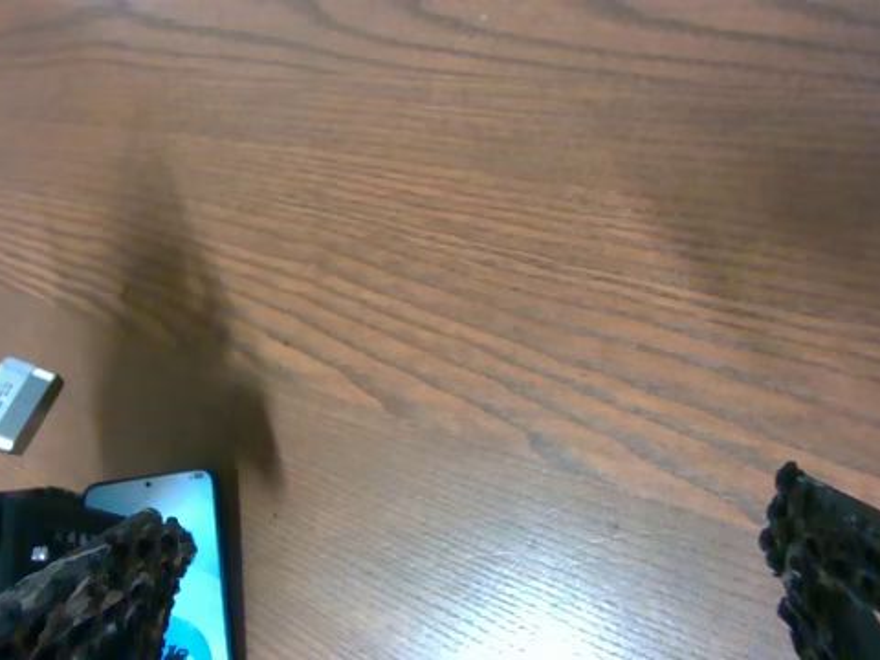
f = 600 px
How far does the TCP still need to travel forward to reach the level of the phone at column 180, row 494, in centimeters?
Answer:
19.7 cm
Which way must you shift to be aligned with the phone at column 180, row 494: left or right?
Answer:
left
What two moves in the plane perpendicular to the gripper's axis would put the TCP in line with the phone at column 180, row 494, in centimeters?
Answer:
15.6 cm to the left / 15.8 cm down
